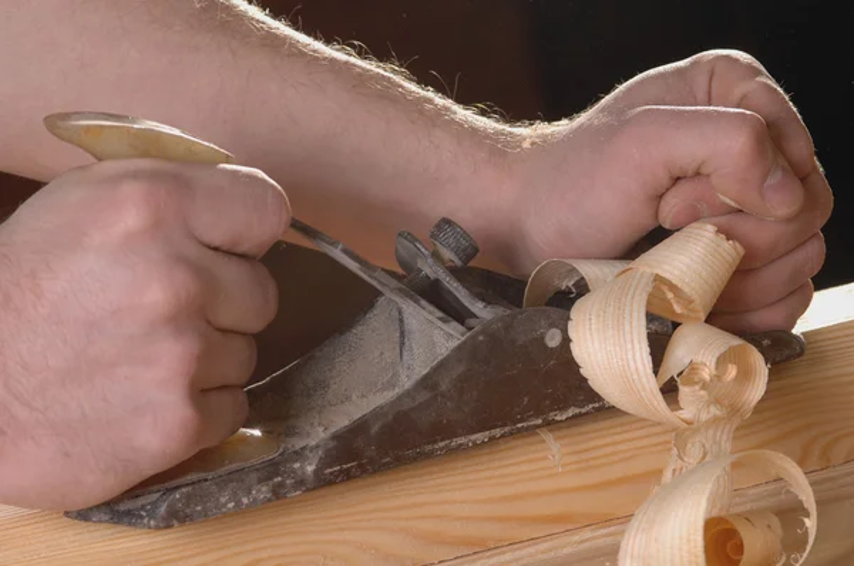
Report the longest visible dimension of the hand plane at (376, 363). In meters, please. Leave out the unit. 0.240
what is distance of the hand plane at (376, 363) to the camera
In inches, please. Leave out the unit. 21.1
